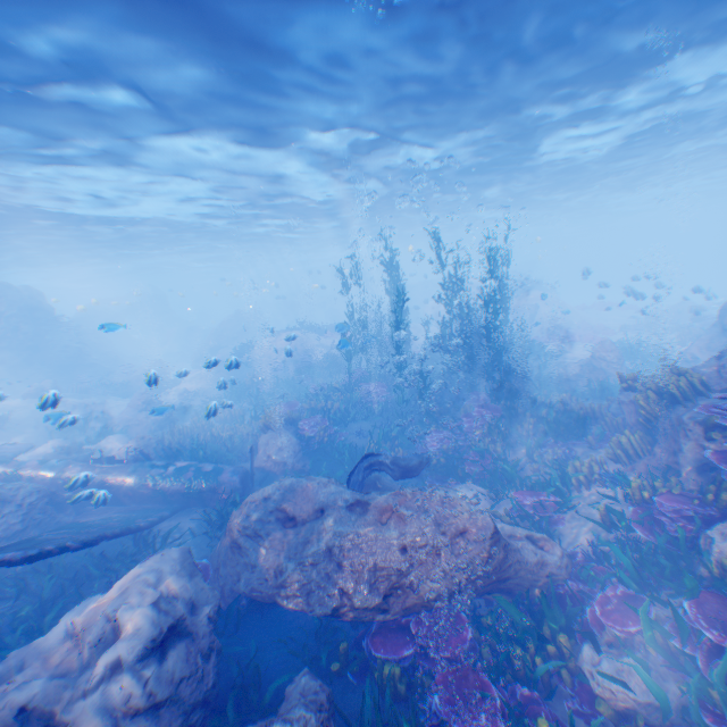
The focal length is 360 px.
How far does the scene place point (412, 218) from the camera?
3741cm

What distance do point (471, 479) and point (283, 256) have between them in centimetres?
5056

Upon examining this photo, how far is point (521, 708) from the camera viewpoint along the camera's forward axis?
5.14m

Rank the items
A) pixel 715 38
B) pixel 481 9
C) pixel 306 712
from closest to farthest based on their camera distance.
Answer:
pixel 306 712, pixel 481 9, pixel 715 38

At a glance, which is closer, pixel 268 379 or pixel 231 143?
pixel 231 143

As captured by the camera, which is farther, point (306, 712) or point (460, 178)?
point (460, 178)

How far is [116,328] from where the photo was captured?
29.5ft

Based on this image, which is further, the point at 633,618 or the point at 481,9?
the point at 481,9

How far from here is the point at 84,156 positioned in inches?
579

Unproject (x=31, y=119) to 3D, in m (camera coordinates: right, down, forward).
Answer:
(-10.73, -7.87, 11.73)

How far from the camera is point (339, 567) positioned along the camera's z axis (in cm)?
662

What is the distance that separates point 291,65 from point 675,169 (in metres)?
34.8

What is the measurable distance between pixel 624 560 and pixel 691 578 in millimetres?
1350

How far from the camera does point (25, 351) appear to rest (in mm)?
26859

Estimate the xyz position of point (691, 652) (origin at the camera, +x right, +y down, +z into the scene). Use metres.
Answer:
(4.31, 3.81, 4.79)

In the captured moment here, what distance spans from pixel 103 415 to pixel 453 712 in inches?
934

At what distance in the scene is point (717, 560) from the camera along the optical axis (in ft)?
19.5

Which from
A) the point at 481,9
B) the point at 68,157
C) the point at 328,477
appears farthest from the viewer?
the point at 68,157

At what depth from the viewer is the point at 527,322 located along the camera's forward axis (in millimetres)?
32812

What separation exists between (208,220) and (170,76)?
1864 centimetres

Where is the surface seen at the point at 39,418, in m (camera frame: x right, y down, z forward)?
(-17.69, 3.01, 19.83)

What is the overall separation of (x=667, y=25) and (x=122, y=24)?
15.1 m

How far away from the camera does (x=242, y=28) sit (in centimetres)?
900
